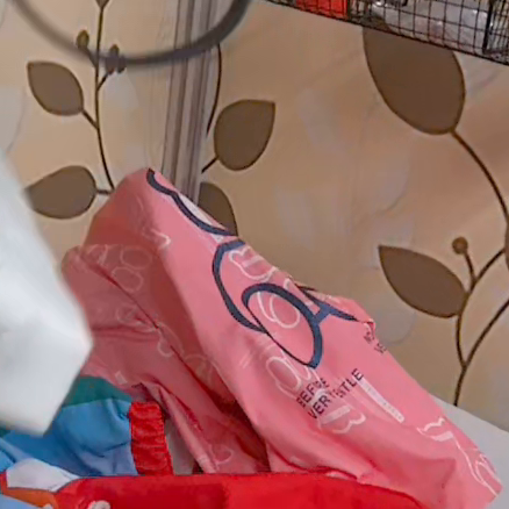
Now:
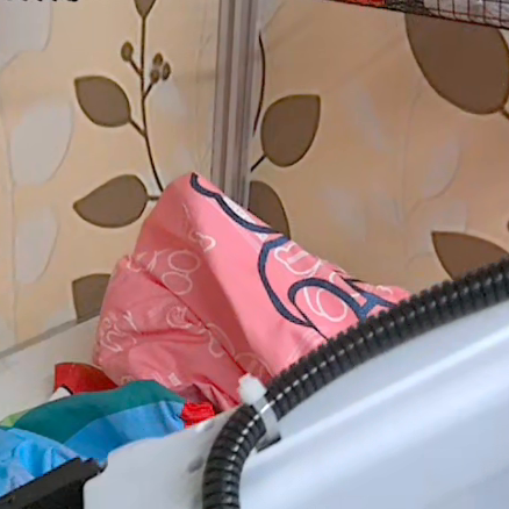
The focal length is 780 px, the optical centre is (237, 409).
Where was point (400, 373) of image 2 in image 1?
moved
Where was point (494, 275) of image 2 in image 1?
moved
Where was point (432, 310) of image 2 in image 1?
moved
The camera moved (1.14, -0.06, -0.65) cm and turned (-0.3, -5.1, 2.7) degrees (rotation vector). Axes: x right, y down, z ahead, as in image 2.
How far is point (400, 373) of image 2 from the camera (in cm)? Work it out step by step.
In image 1: it moved, so can't triangulate
Estimated depth ≈ 21.2 cm
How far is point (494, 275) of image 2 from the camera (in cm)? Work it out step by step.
In image 1: it moved, so can't triangulate
Estimated depth ≈ 21.3 cm
